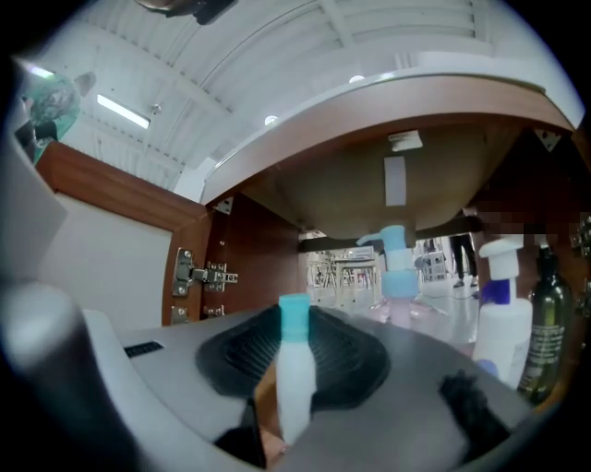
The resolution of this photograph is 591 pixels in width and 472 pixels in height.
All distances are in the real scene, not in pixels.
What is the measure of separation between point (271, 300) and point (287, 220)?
23.3cm

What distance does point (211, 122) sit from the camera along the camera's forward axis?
1686 millimetres

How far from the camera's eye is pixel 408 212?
158mm

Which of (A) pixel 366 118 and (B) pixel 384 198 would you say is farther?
(B) pixel 384 198

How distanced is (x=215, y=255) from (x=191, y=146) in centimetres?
332.0

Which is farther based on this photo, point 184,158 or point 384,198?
point 184,158

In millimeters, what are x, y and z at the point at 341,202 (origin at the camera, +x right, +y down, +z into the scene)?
(61, -50, 187)

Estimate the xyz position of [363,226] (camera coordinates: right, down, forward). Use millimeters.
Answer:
(106, -19, 212)

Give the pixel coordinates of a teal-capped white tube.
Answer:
[295,373]

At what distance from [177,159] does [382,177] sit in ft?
13.037

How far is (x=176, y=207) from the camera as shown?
0.149 metres

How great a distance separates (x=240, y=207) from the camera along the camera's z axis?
0.273 meters

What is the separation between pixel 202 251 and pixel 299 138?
7.45 inches

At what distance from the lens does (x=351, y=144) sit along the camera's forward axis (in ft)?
0.303

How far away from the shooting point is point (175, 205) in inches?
5.84

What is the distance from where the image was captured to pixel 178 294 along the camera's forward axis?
0.448ft

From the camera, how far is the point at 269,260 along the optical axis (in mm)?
330

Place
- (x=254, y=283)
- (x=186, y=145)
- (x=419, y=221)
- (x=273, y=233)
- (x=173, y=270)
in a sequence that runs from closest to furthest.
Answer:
(x=173, y=270), (x=419, y=221), (x=254, y=283), (x=273, y=233), (x=186, y=145)
